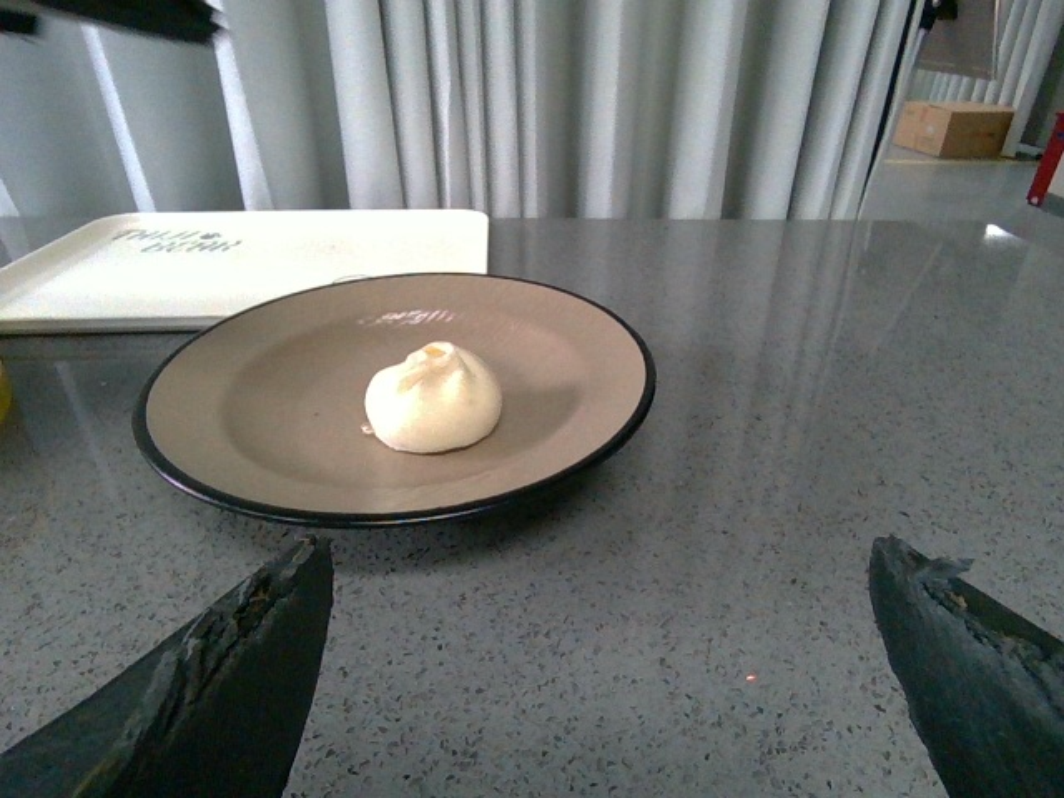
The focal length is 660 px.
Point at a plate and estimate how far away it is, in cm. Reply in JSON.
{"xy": [250, 419], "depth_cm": 30.0}
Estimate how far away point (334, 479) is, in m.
0.280
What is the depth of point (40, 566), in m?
0.257
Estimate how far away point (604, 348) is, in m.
0.326
